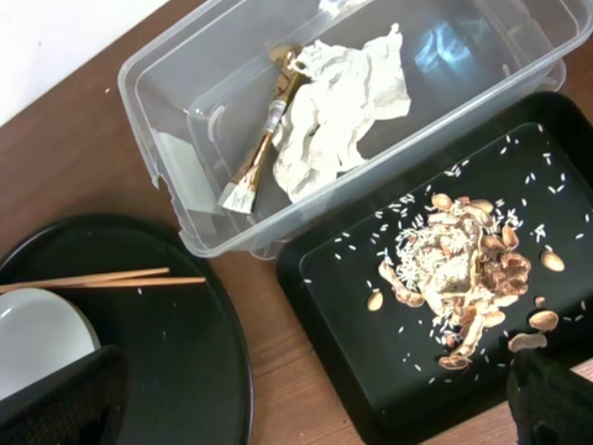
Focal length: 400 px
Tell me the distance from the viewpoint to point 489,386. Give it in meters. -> Its depth is about 0.316 meters.
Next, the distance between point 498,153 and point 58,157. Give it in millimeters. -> It's about 484 millimeters.
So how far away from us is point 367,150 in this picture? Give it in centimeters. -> Looks like 37.1 centimeters.
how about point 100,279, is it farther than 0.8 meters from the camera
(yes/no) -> No
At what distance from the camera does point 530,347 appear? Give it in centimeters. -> The depth is 31.1 centimeters.
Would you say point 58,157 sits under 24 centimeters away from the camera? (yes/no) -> No
